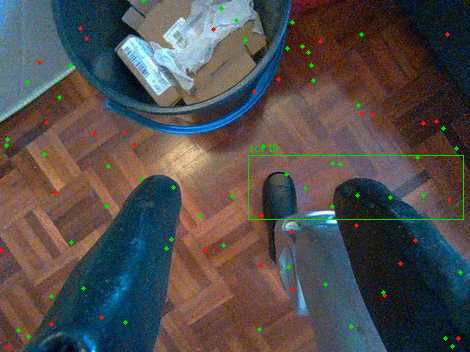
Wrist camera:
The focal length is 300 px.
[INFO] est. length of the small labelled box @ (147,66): 0.125m
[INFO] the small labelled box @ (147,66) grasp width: 0.041m
